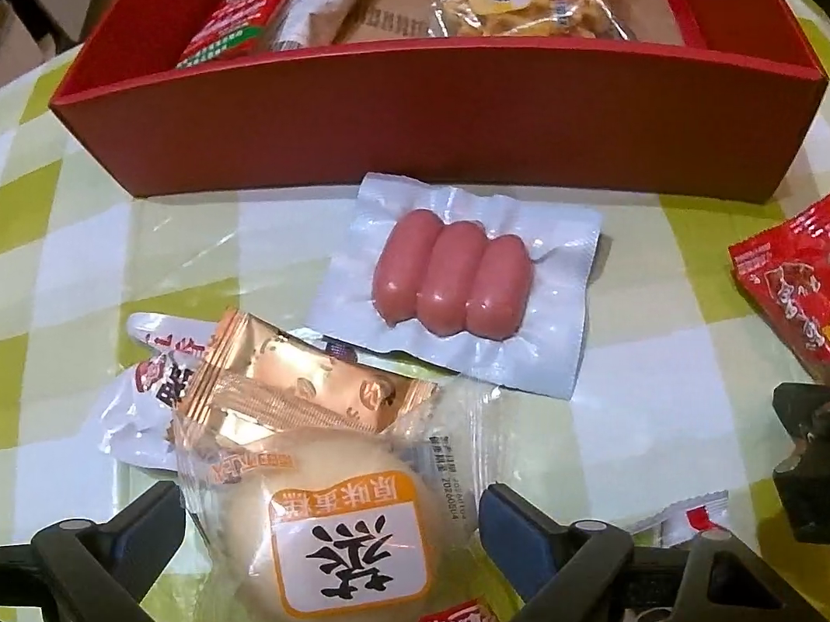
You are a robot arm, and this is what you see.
Query: If every pixel's x is replaced by the image width minus x, which side of the red snack packet located at (234,29) does the white packet located at (540,358) land on, right or left?
Result: left
Query: In this photo, which way should my eyes move to go from the red snack packet located at (234,29) to the white packet located at (540,358), right or left?
Result: right
Query: Suppose the image is cut down the middle and the two halves trade places. Would the part of the red box located at (705,116) then sit in the right-hand half?
Result: no
